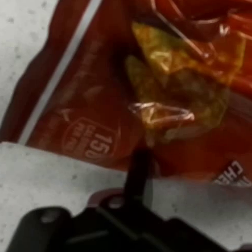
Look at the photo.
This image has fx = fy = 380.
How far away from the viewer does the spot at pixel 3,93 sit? Around 173 mm.
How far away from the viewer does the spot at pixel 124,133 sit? Around 134 mm.
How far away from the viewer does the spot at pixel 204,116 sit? Around 115 mm.
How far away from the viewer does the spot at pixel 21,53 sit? Around 167 mm.
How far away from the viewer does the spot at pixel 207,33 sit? Around 104 mm.
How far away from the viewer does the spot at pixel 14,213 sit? Around 193 mm.
